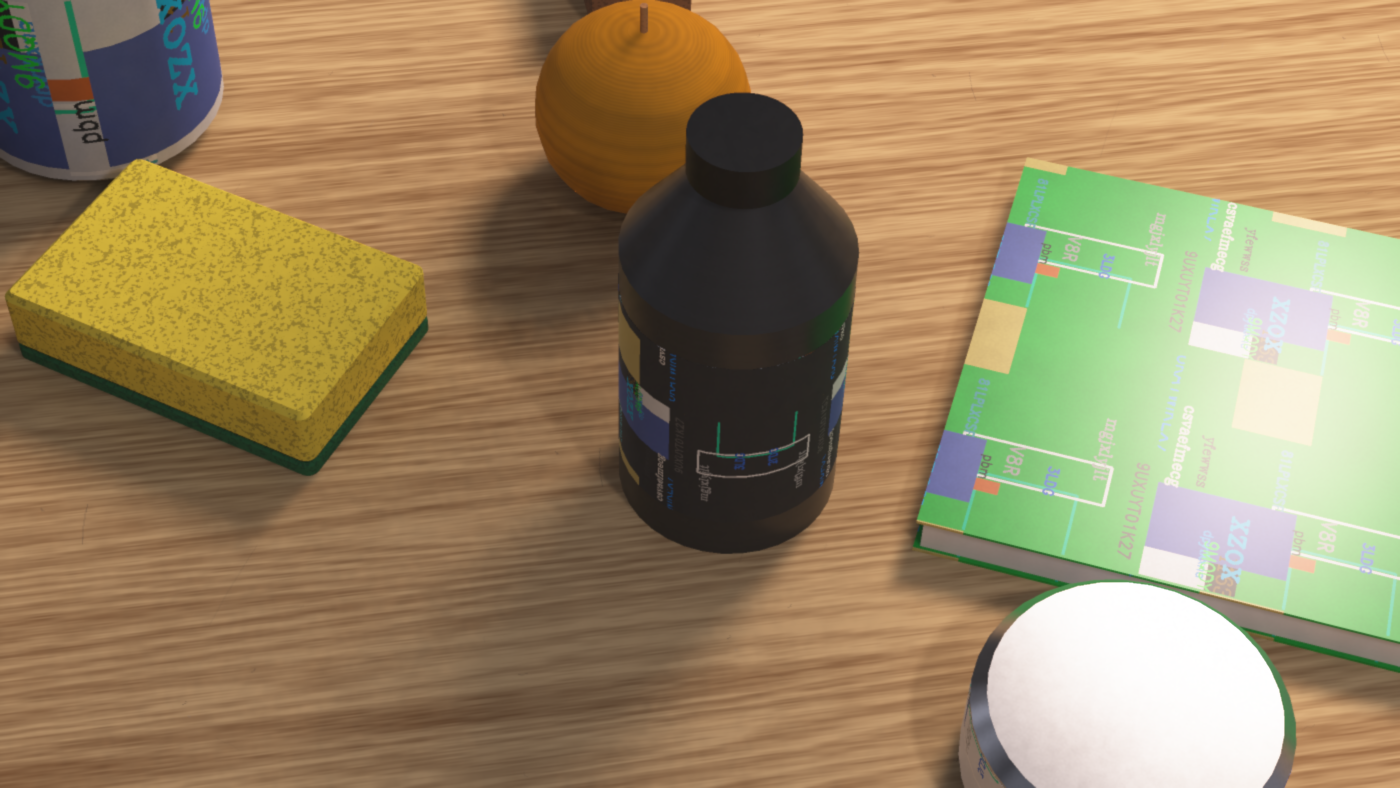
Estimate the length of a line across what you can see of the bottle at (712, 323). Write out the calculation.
Physical size ≈ 6.3 cm
Edges: (618, 323), (851, 323)
Apparent size = 851 − 618 = 233 px
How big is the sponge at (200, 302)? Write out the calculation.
Physical size ≈ 11.1 cm
Edges: (55, 242), (388, 381)
Apparent size = √((388 − 55)² + (381 − 242)²) = 361 px
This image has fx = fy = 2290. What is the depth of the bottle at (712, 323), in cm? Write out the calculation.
Depth = focal length × physical size ÷ apparent size = 2290 × 6.3 ÷ 233 = 61.9 cm
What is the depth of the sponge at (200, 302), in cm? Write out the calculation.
Depth = focal length × physical size ÷ apparent size = 2290 × 11.1 ÷ 361 = 70.4 cm
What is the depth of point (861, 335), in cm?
72.4
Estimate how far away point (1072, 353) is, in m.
0.702
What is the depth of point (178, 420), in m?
0.691
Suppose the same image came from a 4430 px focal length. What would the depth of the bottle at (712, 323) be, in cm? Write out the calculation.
Depth = focal length × physical size ÷ apparent size = 4430 × 6.3 ÷ 233 = 119.8 cm
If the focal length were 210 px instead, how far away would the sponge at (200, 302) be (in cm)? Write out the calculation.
Depth = focal length × physical size ÷ apparent size = 210 × 11.1 ÷ 361 = 6.5 cm
